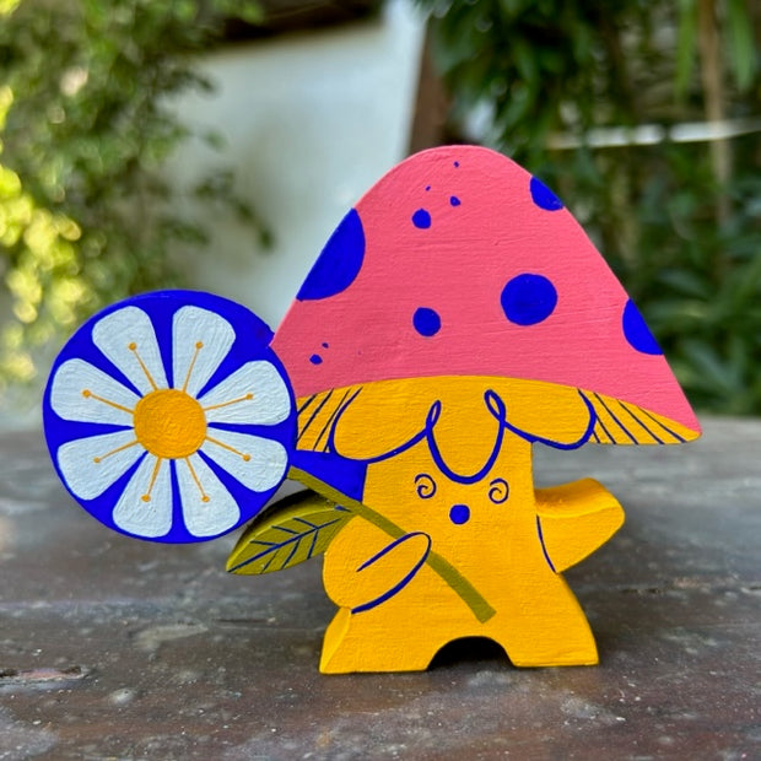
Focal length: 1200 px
<question>What gripper opening do I need for the white daisy flower?</question>
<answer>0.059m</answer>
<question>What's the distance to the green leaf at x=287, y=534 from the camera position?</question>
<answer>0.285m</answer>
<question>The green leaf at x=287, y=534 — real length?</question>
<answer>0.031m</answer>
<question>What is the maximum extent of the green flower stem?</question>
<answer>0.060m</answer>
